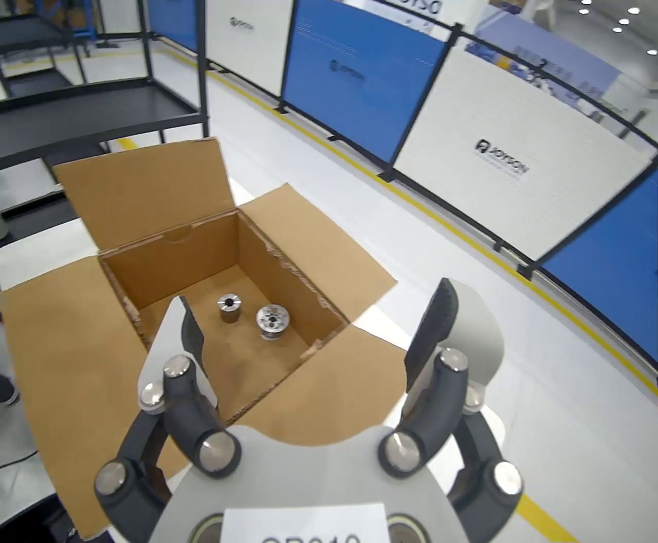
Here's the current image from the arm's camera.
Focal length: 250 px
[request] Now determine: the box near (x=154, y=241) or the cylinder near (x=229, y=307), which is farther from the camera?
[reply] The cylinder.
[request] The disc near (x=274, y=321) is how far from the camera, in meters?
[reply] 0.47 m.
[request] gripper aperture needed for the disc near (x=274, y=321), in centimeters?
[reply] 6 cm.
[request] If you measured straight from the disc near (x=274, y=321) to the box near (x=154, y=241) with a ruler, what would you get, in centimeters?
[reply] 24 cm.
